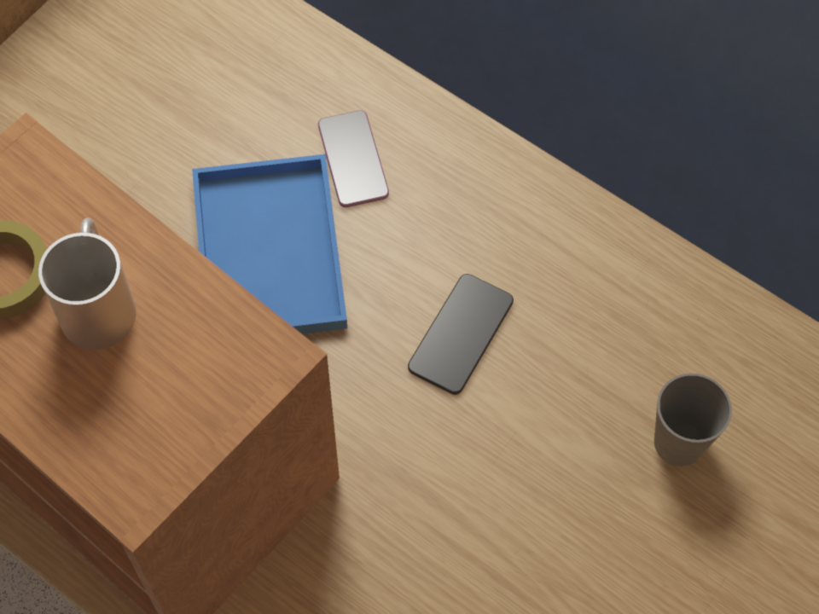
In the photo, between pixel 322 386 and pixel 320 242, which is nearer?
pixel 322 386

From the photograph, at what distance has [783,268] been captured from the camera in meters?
2.32

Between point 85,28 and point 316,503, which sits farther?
point 85,28

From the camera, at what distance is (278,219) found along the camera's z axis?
6.742 ft

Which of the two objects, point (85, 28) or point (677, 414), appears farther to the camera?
point (85, 28)

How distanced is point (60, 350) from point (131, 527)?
0.677 feet

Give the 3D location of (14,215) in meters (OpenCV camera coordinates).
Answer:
(-0.419, -0.097, 1.638)

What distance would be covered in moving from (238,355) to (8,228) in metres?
0.28

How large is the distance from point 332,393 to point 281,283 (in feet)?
0.56

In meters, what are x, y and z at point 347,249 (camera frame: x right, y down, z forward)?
(-0.082, -0.076, 2.039)

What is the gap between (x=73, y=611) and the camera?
2633 mm

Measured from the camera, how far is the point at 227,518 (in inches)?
64.53

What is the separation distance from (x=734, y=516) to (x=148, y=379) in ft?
2.48

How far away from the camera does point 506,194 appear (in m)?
2.08

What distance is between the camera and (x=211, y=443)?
1524mm

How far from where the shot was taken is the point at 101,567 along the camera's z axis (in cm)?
182.6

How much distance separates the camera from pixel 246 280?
2.01 m
